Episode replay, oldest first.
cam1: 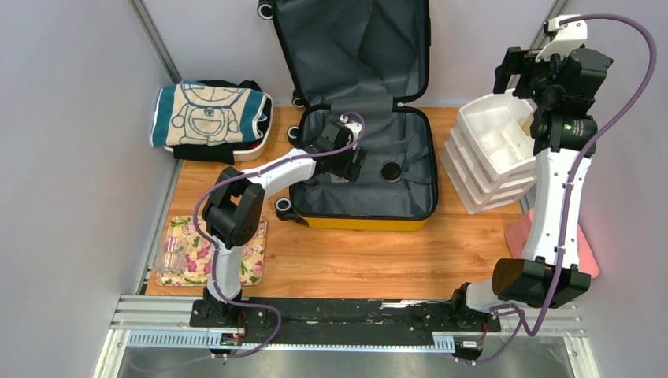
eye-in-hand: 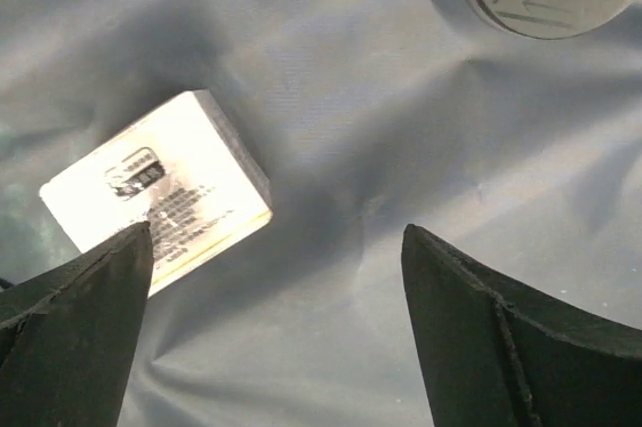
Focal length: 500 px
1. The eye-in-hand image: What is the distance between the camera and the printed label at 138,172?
149 millimeters
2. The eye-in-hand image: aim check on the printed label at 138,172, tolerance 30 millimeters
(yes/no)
No
